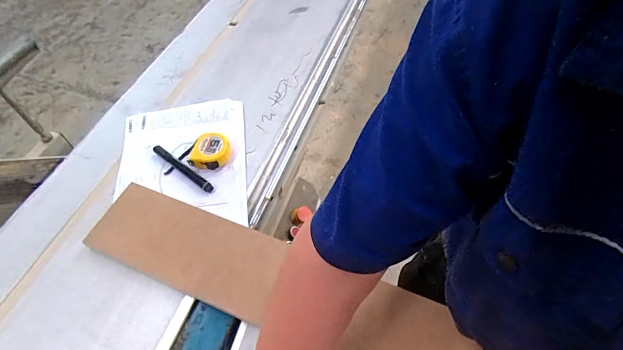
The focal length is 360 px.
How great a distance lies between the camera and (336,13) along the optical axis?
970mm

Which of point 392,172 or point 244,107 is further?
point 244,107

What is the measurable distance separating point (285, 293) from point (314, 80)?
537mm

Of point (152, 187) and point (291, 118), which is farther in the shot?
point (291, 118)

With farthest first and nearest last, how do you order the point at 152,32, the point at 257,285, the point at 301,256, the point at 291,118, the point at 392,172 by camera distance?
the point at 152,32 → the point at 291,118 → the point at 257,285 → the point at 301,256 → the point at 392,172

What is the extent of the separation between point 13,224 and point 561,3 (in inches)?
30.35

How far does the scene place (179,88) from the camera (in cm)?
76.7

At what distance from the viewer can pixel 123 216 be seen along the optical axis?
1.860 feet

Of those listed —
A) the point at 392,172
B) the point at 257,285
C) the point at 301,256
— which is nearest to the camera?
the point at 392,172

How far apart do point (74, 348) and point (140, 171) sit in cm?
28.8

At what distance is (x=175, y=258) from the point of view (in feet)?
1.709

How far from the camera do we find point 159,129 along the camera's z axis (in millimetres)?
705

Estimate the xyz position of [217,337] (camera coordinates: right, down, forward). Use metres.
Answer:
(-0.127, 0.218, 0.487)

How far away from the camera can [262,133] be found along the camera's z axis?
0.686 m

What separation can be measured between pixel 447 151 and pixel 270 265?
362 mm

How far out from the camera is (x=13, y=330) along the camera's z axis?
1.650ft

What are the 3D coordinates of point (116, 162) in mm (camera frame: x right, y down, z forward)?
(-370, -24, 673)

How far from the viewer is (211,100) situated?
2.419 feet

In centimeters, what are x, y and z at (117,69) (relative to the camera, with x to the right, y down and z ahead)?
(-133.0, -72.7, 242.0)

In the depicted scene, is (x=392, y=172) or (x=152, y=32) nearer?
(x=392, y=172)

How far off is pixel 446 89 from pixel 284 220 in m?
0.725

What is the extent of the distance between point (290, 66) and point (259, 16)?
0.214 m

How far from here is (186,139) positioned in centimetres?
68.0
